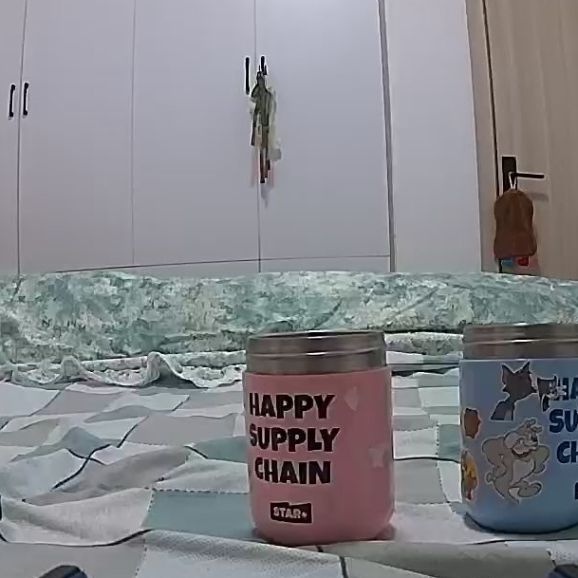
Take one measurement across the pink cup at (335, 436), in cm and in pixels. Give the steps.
True size: about 7.5 cm
Opposite edges: (249, 440), (391, 435)
Size in the image = sqrt((391 - 249)^2 + (440 - 435)^2) = 142 px
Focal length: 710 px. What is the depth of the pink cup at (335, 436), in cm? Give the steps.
Distance from the camera = focal length * true size / size in the image = 710 * 7.5 / 142 = 37.5 cm
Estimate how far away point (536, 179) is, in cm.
227.6
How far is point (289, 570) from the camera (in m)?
0.325
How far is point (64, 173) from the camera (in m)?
2.258
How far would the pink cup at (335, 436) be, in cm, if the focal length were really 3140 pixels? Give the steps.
Distance from the camera = focal length * true size / size in the image = 3140 * 7.5 / 142 = 165.8 cm
